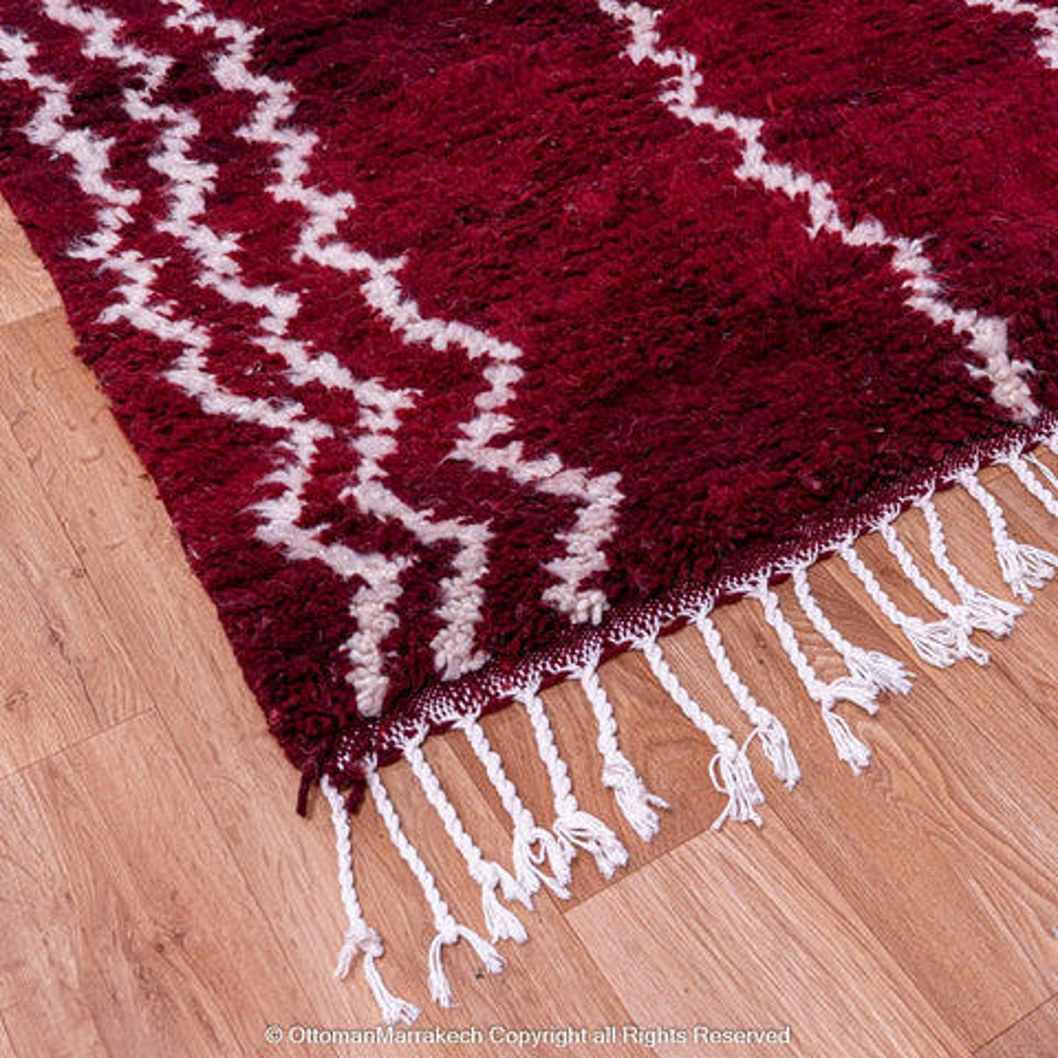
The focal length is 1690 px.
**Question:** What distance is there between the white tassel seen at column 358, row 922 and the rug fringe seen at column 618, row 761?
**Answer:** 16.0 centimeters.

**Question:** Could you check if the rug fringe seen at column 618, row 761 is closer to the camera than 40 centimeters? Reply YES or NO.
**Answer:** NO.

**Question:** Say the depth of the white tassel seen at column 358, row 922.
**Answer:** 84.6 centimeters.

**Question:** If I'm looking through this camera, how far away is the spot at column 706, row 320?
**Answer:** 106.7 centimeters.

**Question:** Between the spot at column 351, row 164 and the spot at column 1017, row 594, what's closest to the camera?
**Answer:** The spot at column 1017, row 594.

